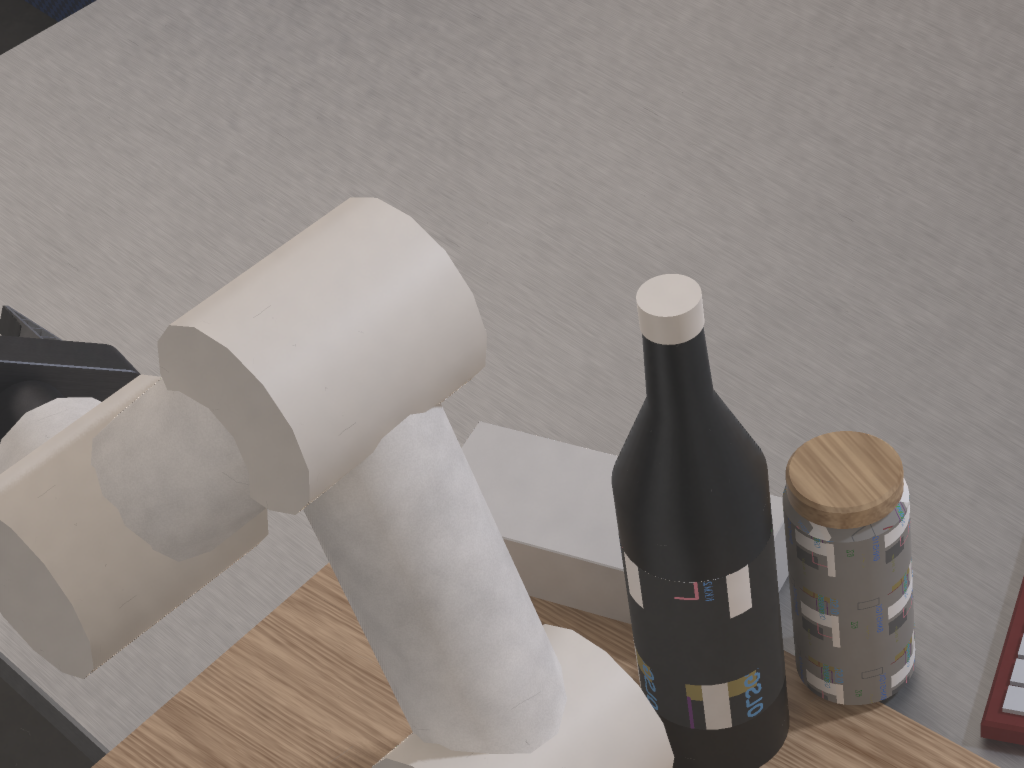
Operator: How far apart are the point at (788, 453) and the point at (708, 758) in real space, point to point?
Robot: 0.25 metres.
Operator: How far from the camera would you say the jar at (850, 567) is?
Robot: 1.35 metres.
Operator: From where the camera stands, is the bottle at (699, 550) or the point at (466, 273) closer?
Robot: The bottle at (699, 550).
Operator: need distance the jar at (850, 567) to the point at (466, 273)
Robot: 0.46 metres.
Operator: Pick the nearer of the point at (256, 274) and the point at (708, 758).
Robot: The point at (256, 274).
Operator: what depth is the point at (47, 465) at
Robot: 1.22 metres.
Operator: Guess how far the point at (441, 746) is from the lens.
Robot: 1.24 metres.
Operator: How far does the camera sit from the point at (788, 453)?
Robot: 1.58 metres.
